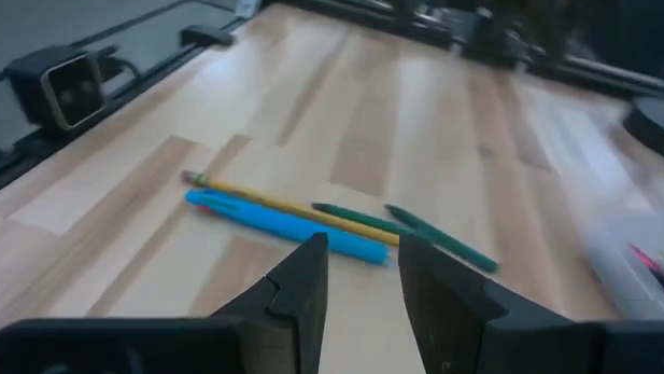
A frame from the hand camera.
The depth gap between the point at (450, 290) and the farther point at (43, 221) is thirteen centimetres.
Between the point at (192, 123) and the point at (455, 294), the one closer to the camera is the point at (455, 294).
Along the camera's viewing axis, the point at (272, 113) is thirty-four centimetres out.
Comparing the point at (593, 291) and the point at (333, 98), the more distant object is the point at (333, 98).
